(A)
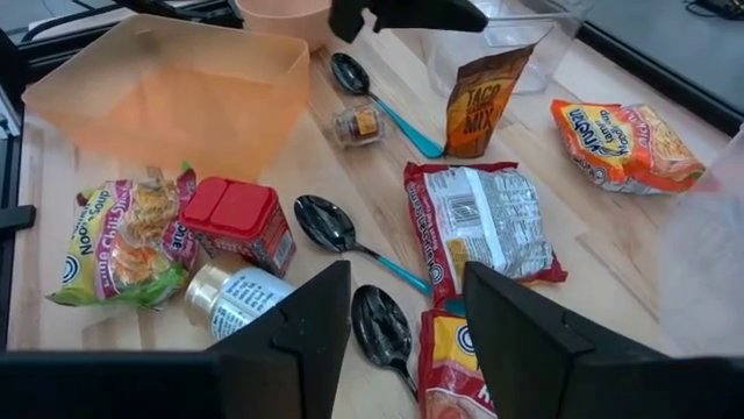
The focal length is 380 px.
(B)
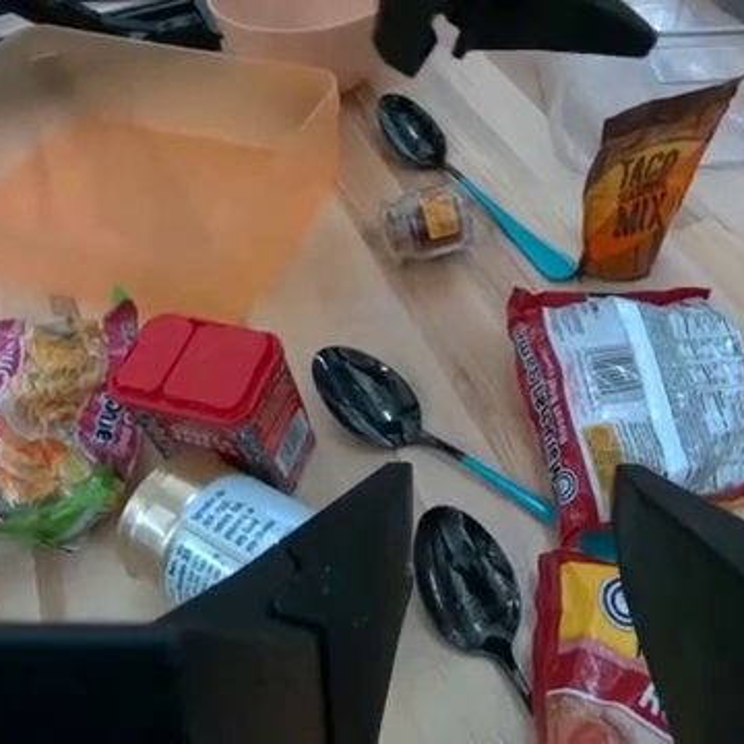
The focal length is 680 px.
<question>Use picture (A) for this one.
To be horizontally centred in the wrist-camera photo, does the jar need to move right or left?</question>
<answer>right</answer>
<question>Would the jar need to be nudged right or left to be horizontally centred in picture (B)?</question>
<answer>right</answer>
